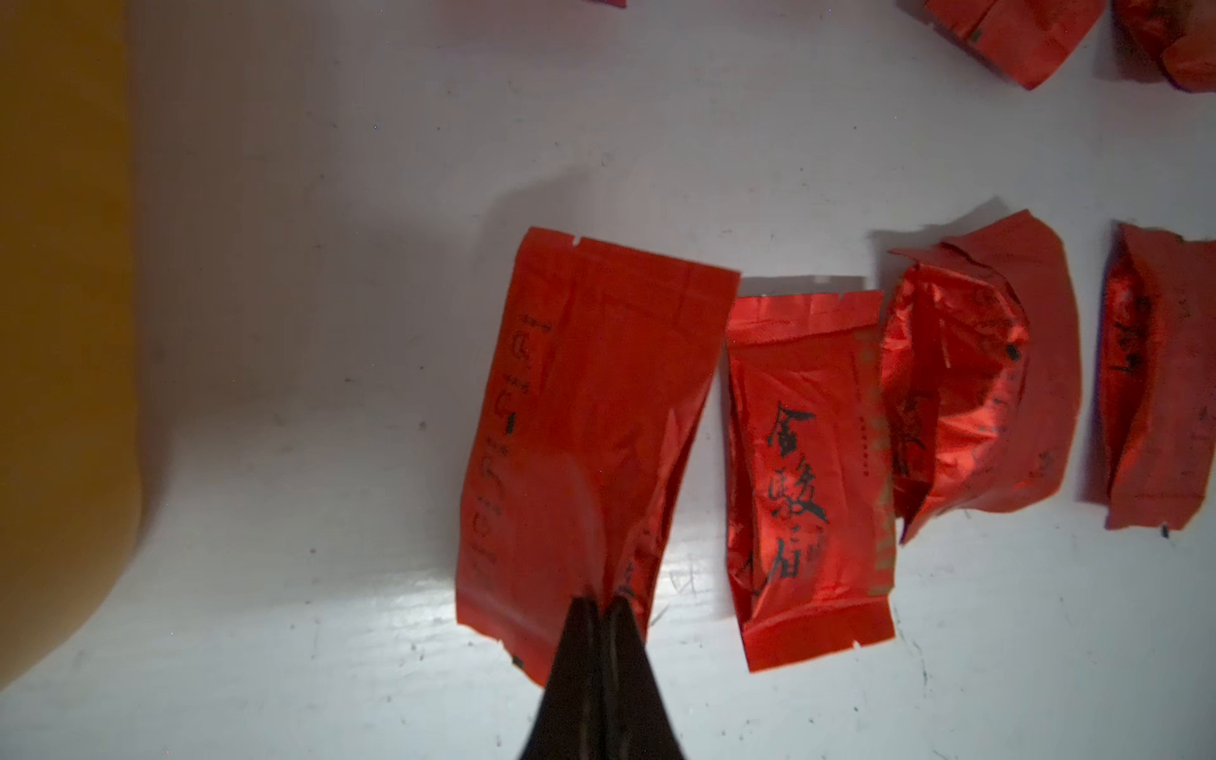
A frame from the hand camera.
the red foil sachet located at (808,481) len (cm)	11
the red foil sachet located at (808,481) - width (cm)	5
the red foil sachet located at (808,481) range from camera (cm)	13
